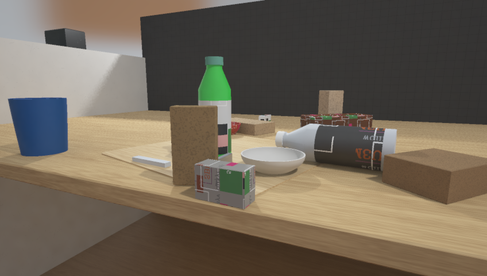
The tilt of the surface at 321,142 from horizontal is 76 degrees.
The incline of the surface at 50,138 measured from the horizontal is 85 degrees.
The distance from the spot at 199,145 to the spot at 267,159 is 15.4cm.
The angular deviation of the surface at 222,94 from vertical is 0 degrees.
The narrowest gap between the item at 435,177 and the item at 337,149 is 0.4cm.
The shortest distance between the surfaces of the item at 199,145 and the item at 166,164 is 6.7cm.
